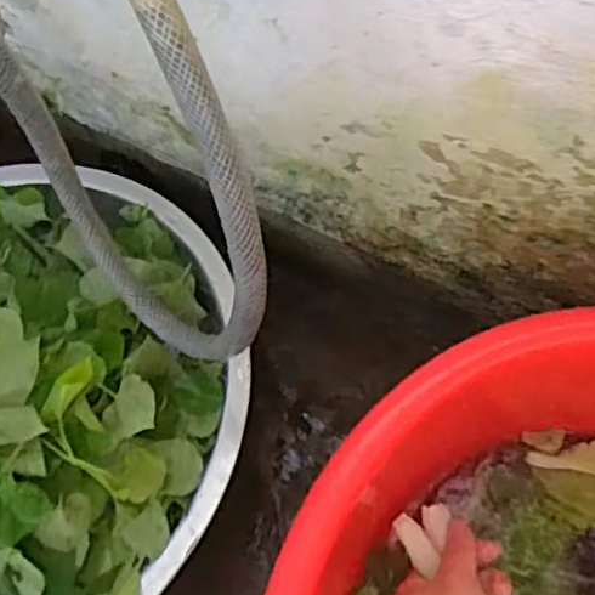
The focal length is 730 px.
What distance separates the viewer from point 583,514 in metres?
0.48

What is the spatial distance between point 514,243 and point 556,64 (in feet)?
0.63

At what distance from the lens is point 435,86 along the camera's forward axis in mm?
396

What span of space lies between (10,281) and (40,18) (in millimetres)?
236

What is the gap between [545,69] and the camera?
0.34 m

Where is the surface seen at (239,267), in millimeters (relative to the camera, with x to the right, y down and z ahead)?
(-28, -17, 377)

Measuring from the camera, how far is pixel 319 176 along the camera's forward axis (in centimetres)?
57.8

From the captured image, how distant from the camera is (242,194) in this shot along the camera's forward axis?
34.4 centimetres

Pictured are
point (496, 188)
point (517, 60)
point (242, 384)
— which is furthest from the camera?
point (242, 384)

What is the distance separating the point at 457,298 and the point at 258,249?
0.32 metres

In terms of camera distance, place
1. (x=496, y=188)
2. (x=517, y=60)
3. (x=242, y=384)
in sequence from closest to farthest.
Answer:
(x=517, y=60)
(x=496, y=188)
(x=242, y=384)

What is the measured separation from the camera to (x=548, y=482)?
483 millimetres

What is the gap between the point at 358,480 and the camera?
364mm

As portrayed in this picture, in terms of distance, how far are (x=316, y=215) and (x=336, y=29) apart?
26.7 centimetres

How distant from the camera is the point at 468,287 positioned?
2.028ft

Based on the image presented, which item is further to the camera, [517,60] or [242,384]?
[242,384]

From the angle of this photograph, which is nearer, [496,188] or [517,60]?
[517,60]

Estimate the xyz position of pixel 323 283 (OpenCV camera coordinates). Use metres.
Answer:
(0.032, -0.020, 0.859)

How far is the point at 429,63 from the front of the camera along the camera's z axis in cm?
38.1

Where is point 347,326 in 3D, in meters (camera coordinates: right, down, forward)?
(0.056, 0.027, 0.802)

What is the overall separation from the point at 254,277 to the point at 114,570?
313 mm

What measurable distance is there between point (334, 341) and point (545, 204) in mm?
374
